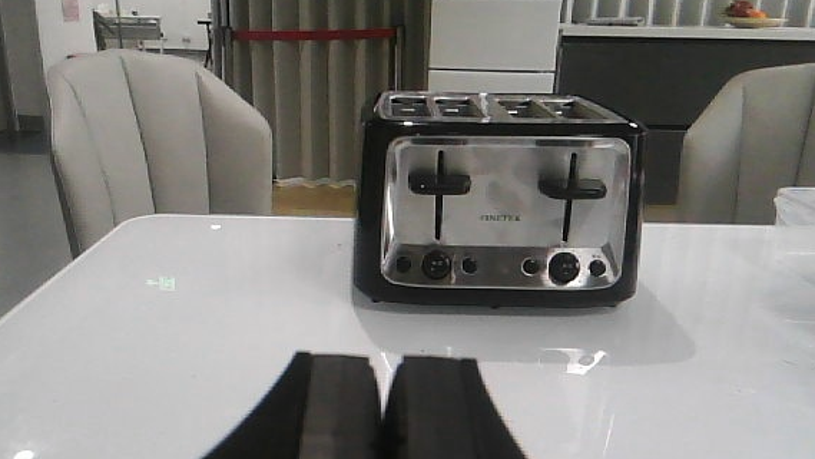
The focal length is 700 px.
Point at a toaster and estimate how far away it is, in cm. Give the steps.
Position in the image: (497, 200)
Edge pixels: (359, 194), (641, 205)
Span in the image = sqrt((641 - 359)^2 + (205 - 194)^2) = 282 px
Real span: about 24.9 cm
Distance from the camera = focal length * real span / span in the image = 700 * 24.9 / 282 = 61.8 cm
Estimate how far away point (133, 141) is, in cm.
159.1
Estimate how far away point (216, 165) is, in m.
1.677
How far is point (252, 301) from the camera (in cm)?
66.9
